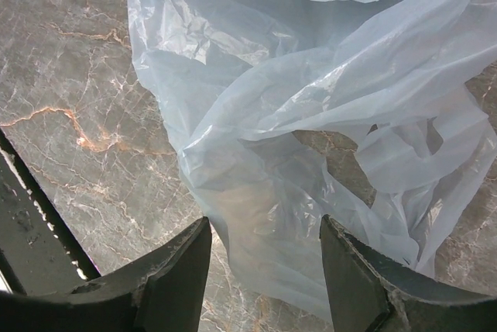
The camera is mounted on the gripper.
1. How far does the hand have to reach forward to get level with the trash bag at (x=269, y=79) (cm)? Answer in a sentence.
Looking down the gripper's axis, the fingertips are behind the trash bag at (x=269, y=79) by 2.5 centimetres.
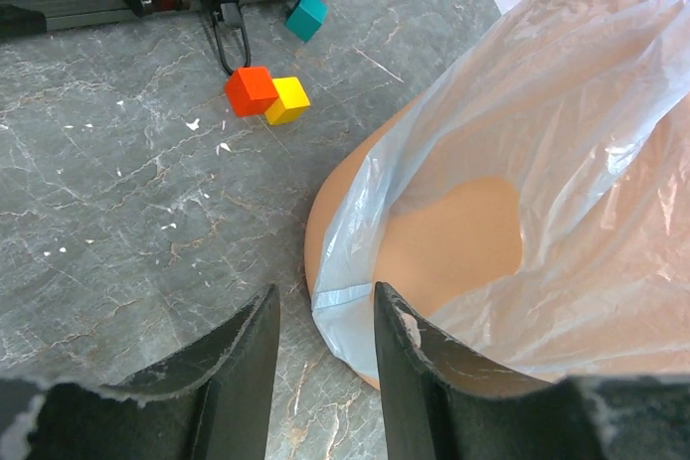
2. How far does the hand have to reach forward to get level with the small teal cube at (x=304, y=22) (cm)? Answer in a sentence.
Looking down the gripper's axis, the fingertips are behind the small teal cube at (x=304, y=22) by 30.0 centimetres.
